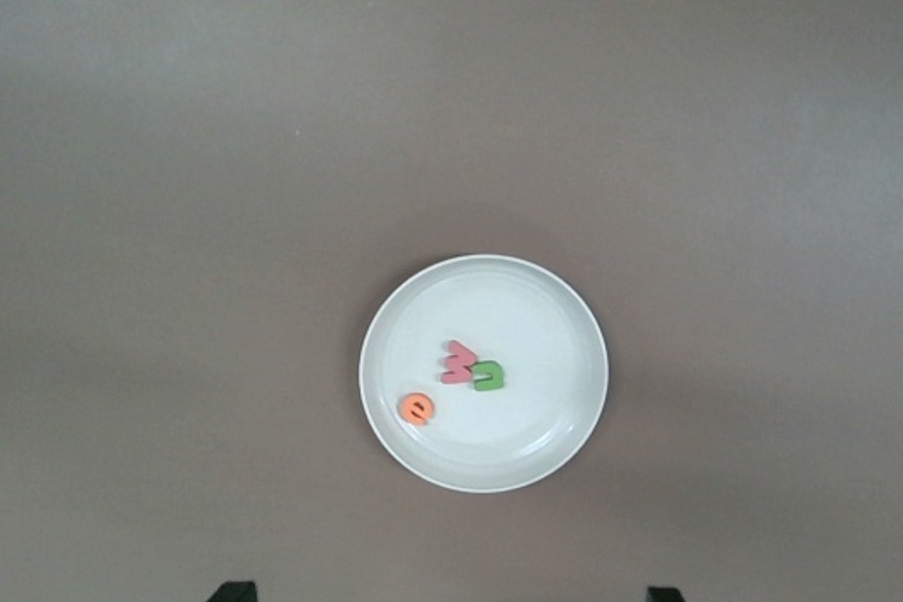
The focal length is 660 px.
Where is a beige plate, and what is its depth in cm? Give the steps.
Position in the image: (538, 315)
Endpoints: (359, 374), (607, 374)
Size in the image = 607 - 359 = 248 px
Actual size ≈ 19.9 cm
Distance from the camera = focal length × actual size / size in the image = 660 × 19.9 / 248 = 53.0 cm
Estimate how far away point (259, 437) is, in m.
0.554
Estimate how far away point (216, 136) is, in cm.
49.0
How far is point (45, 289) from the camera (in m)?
0.513
